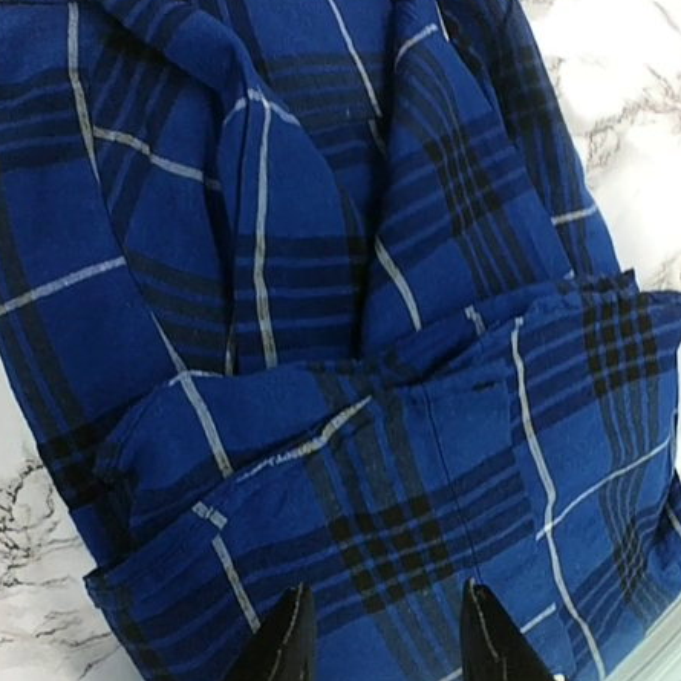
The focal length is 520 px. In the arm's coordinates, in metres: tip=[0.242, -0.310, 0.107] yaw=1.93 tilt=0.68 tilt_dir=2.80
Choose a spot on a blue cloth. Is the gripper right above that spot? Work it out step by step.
Blue cloth: at (328, 340)
Where the gripper would land: (289, 527)
Offset right in the image ≈ 0.018 m
Offset up in the image ≈ 0.059 m
Image right, in the arm's axes = (cos(yaw), sin(yaw)) = (cos(1.93), sin(1.93)) = (-0.352, 0.936)
Image up, in the arm's axes = (-sin(yaw), cos(yaw)) = (-0.936, -0.352)
Move = offset right × image right + offset up × image up = 0.018 × (-0.352, 0.936) + 0.059 × (-0.936, -0.352) = (-0.062, -0.004) m
New position = tip + move = (0.242, -0.310) + (-0.062, -0.004) = (0.180, -0.314) m
Distance to move = √((-0.062)² + (-0.004)²) = 0.062 m
Lined up (within 0.02 m)? 0.062 ≥ 0.02, so no
